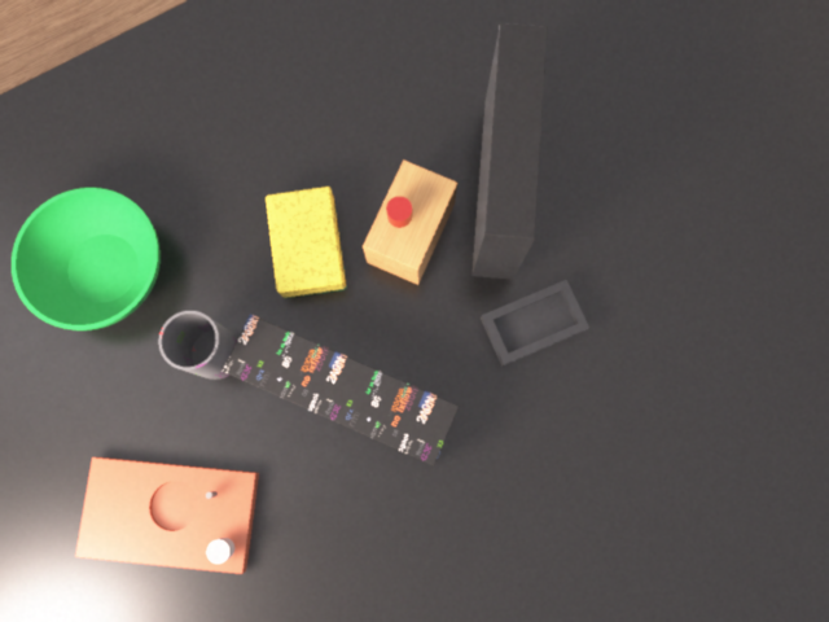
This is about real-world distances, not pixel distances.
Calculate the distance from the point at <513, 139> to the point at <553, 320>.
About 7.0in.
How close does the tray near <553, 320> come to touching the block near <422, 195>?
About 2.5in.
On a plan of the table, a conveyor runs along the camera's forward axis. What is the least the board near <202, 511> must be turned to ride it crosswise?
About 5°.
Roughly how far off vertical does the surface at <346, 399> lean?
About 90°.
